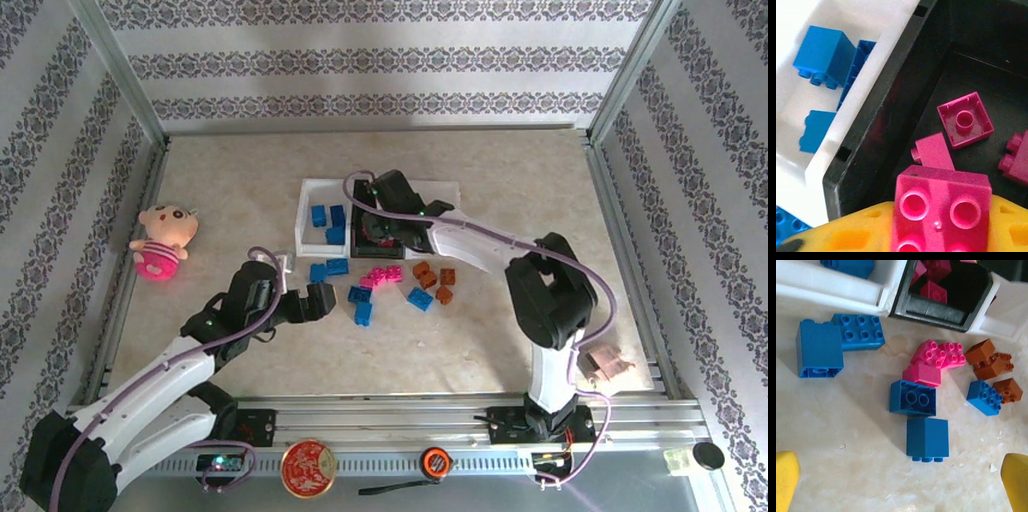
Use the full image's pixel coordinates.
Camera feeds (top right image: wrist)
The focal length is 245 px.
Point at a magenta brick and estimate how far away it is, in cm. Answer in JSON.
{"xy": [942, 215], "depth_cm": 7.9}
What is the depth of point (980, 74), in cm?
20.5
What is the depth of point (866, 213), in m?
0.080
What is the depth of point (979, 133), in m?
0.177
